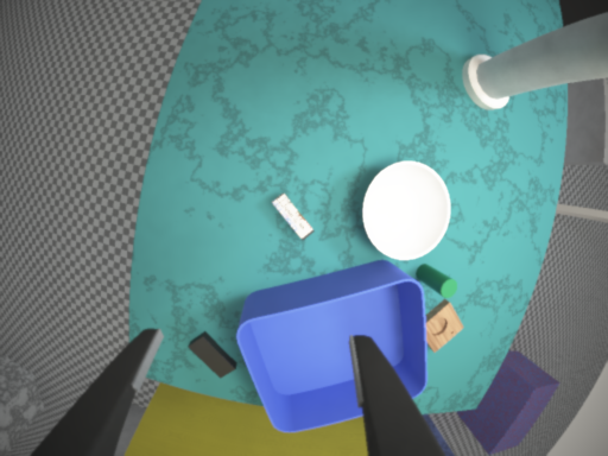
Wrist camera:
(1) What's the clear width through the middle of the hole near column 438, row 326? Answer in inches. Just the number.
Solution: 1.3
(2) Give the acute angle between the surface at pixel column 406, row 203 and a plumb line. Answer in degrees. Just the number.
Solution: 90
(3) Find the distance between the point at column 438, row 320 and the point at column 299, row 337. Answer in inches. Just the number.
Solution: 8.5
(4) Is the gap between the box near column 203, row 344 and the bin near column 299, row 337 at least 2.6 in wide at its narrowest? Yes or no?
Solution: No.
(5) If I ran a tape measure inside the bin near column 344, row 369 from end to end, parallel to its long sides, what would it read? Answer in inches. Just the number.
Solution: 8.3
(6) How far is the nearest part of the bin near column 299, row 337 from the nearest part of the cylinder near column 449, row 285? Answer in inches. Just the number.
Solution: 1.2
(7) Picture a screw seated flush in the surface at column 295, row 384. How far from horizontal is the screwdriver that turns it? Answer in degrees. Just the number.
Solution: 90
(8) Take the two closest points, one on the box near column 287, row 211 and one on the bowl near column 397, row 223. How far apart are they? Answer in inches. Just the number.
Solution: 2.4
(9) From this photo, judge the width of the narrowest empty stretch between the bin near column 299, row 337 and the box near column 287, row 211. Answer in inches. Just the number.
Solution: 2.2
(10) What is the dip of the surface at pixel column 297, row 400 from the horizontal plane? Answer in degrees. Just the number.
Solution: 90
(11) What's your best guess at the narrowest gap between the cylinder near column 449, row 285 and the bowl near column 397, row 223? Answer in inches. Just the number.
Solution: 1.2
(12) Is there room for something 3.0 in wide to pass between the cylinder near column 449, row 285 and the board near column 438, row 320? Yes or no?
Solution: No.
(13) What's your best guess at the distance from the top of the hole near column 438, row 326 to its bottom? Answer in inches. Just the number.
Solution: 0.3
